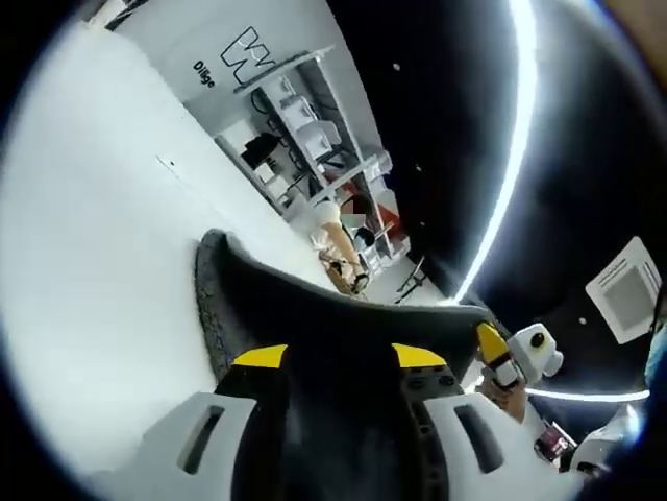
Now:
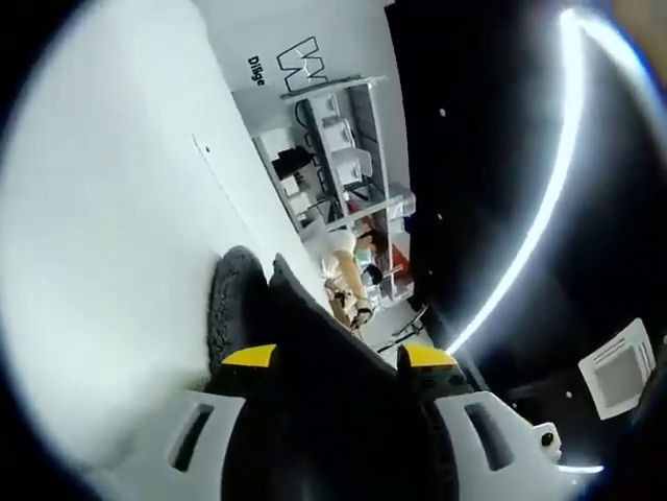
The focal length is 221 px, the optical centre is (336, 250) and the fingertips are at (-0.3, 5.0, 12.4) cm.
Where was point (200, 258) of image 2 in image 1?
[185, 259]
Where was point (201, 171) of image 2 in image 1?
[172, 183]
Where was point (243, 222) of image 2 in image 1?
[219, 216]
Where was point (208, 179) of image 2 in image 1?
[180, 189]
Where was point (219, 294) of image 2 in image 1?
[206, 283]
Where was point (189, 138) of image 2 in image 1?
[153, 159]
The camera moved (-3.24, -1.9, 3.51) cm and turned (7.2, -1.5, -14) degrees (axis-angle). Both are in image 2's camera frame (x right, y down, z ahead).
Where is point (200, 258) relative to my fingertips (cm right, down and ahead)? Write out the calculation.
Same point in image 1: (185, 259)
Lens distortion: too large to triangulate
Depth by eye ~ 14.3 cm
Right of the camera ~ -10.2 cm
Down from the camera ~ 0.6 cm
From the fingertips = (right, down, depth) - fingertips = (-10.2, 0.6, 14.3) - (-0.3, 5.0, 12.4) = (-9.9, -4.4, 1.9) cm
Would the fingertips close on that exact spot? no
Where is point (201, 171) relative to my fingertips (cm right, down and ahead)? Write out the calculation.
Same point in image 1: (172, 183)
Lens distortion: too large to triangulate
Depth by eye ~ 19.5 cm
Right of the camera ~ -14.6 cm
Down from the camera ~ -8.5 cm
From the fingertips = (right, down, depth) - fingertips = (-14.6, -8.5, 19.5) - (-0.3, 5.0, 12.4) = (-14.3, -13.5, 7.1) cm
Would the fingertips close on that exact spot? no
